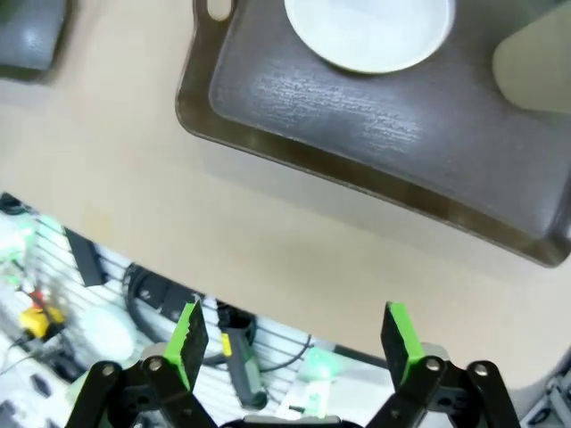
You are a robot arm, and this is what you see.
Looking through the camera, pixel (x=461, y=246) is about 0.271 m away.
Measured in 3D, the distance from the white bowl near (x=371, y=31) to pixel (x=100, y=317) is 0.579 m.
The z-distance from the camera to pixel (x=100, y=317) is 0.489 m.
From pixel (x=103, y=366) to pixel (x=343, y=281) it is 0.241 m.
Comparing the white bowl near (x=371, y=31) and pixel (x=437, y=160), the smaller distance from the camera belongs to the white bowl near (x=371, y=31).
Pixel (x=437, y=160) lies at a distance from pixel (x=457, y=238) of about 0.075 m.
